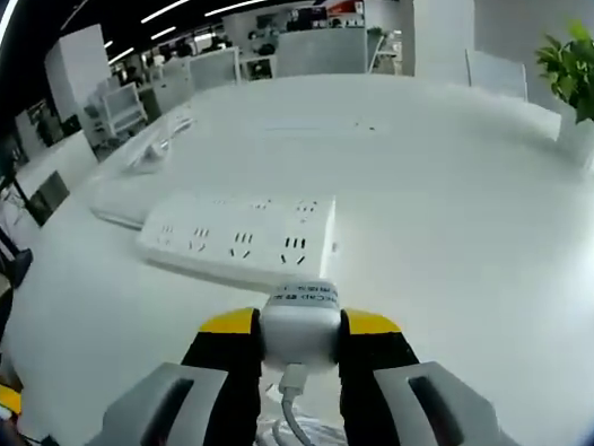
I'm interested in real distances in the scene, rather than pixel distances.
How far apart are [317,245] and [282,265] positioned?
3.2cm

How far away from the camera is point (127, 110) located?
2082mm

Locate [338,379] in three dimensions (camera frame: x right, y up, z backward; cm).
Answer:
(2.8, -11.1, -14.0)

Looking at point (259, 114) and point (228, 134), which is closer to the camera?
point (228, 134)

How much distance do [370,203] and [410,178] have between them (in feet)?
0.248

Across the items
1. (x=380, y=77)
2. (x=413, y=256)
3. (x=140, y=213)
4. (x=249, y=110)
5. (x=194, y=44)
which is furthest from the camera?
(x=194, y=44)

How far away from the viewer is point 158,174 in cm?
37.4

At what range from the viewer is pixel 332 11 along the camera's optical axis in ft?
9.003

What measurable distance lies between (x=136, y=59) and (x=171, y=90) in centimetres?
261.0

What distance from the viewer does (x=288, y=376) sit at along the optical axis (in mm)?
82

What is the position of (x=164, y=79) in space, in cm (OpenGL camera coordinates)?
(-163.4, 171.4, -219.3)

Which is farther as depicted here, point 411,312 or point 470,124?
point 470,124

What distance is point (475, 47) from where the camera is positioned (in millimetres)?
1319

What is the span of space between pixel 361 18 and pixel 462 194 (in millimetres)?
4200

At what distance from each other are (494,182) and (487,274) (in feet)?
0.557

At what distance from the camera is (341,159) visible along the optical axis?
324 mm

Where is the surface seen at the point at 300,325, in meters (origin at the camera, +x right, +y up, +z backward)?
(0.001, -0.041, -0.089)

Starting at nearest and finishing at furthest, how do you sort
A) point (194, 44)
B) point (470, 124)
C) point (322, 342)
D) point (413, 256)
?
point (322, 342) < point (413, 256) < point (470, 124) < point (194, 44)

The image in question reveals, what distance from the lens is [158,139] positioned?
414 mm

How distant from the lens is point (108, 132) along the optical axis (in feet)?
7.081

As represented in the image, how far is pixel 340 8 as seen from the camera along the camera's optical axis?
8.774 feet

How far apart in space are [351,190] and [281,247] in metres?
0.128
